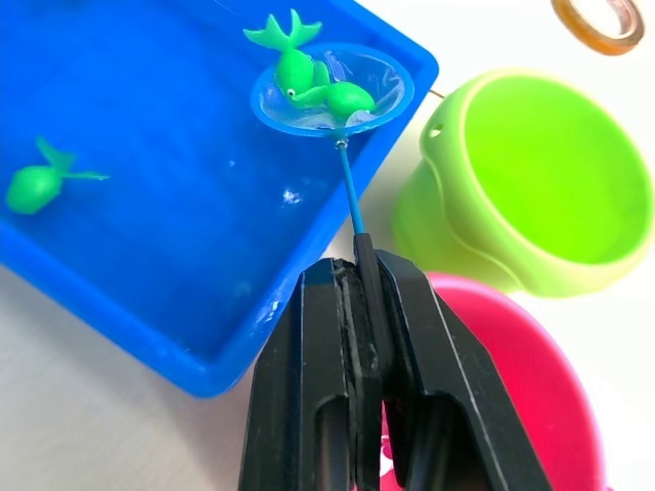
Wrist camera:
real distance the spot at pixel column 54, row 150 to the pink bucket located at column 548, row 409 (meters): 0.255
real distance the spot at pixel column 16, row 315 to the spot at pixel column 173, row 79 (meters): 0.149
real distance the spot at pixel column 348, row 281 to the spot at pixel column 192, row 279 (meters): 0.141
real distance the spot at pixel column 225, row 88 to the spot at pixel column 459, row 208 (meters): 0.159
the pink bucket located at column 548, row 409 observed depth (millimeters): 161
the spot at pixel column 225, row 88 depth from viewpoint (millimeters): 241
